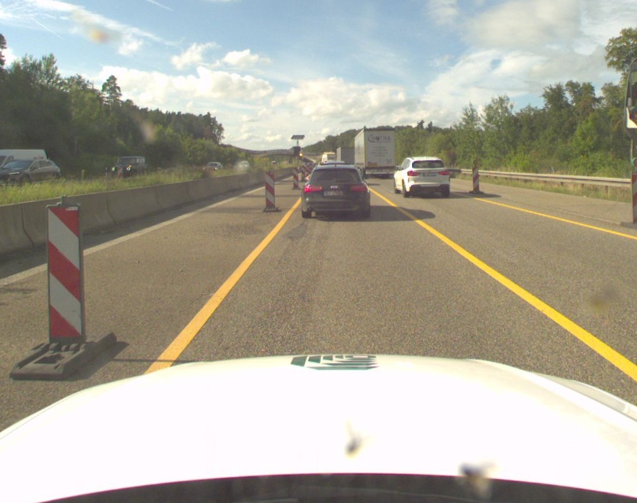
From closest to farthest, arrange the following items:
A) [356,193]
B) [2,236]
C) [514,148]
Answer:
[2,236] < [356,193] < [514,148]

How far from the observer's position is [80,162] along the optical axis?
190ft

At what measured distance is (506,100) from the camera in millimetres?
64762

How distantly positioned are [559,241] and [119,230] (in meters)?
9.36

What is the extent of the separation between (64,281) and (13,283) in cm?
333

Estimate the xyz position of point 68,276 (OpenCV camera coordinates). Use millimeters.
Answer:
(-2014, 174, 4338)

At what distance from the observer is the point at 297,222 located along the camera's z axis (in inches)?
511

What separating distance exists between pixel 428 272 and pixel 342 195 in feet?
20.4

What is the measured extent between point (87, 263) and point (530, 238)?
807 centimetres

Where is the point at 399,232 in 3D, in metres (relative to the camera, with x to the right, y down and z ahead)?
(1.70, -0.44, 10.97)

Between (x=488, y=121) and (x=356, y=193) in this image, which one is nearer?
(x=356, y=193)

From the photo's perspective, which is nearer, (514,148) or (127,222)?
(127,222)

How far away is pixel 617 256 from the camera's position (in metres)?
8.01

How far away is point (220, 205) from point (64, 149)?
43.8 m

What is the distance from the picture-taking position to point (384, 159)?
41.4 meters

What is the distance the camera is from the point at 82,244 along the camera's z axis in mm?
4320

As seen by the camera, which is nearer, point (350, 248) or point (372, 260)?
point (372, 260)

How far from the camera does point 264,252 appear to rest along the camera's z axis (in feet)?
29.2

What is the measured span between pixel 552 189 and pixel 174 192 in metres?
16.4

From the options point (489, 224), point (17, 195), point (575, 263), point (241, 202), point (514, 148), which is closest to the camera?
point (575, 263)

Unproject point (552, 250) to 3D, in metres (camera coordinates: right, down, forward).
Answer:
(3.85, -0.06, 8.62)

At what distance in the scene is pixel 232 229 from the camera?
11.9m

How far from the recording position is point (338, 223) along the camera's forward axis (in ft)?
40.9
